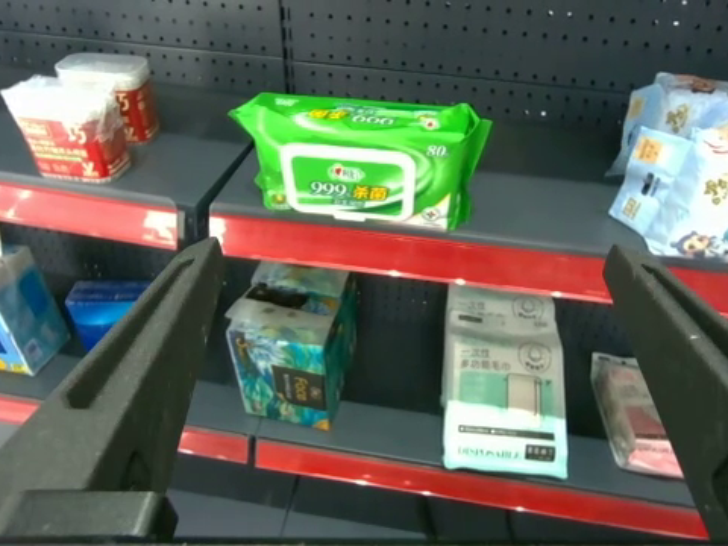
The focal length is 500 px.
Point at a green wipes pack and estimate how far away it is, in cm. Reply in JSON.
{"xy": [357, 160], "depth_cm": 41.1}
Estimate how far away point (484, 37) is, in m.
0.608
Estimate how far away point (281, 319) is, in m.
0.635
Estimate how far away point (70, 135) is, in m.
0.454
